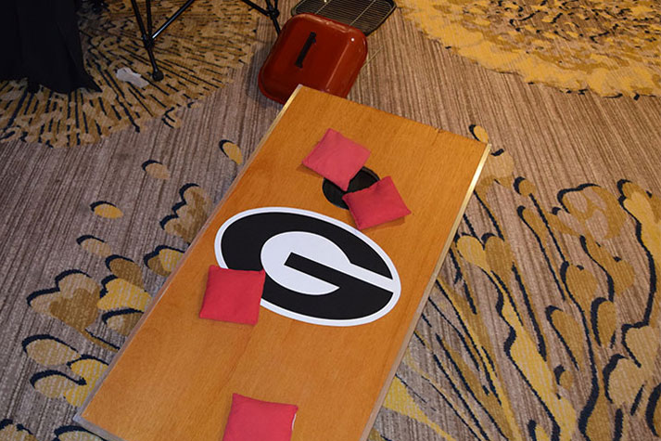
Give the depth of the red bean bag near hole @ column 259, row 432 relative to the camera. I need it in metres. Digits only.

1.5

